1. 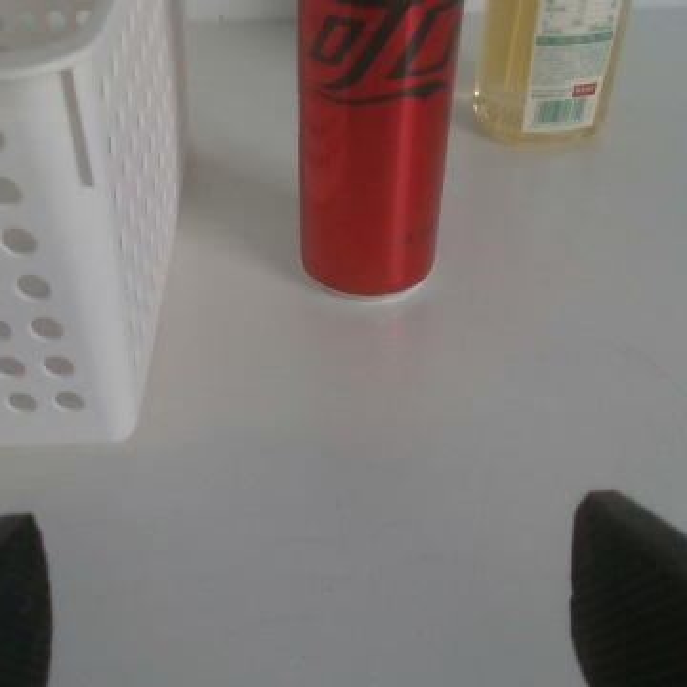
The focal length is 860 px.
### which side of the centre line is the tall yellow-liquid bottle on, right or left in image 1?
right

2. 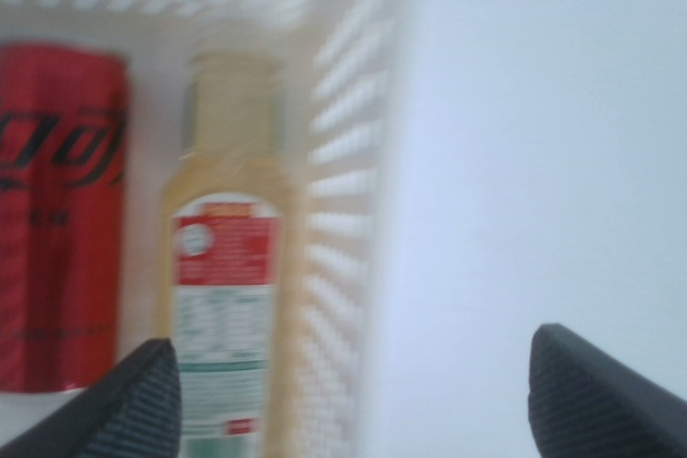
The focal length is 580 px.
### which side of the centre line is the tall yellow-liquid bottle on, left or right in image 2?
left

